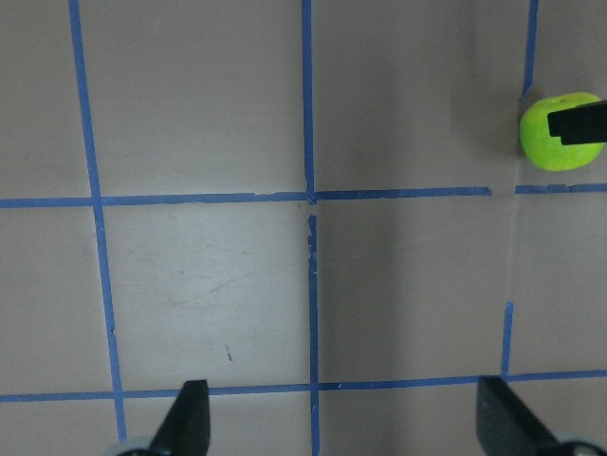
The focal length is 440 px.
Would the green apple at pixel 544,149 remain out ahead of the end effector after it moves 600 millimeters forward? No
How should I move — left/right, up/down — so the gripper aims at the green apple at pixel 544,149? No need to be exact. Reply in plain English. 226 millimeters right and 105 millimeters up in the end effector's frame.
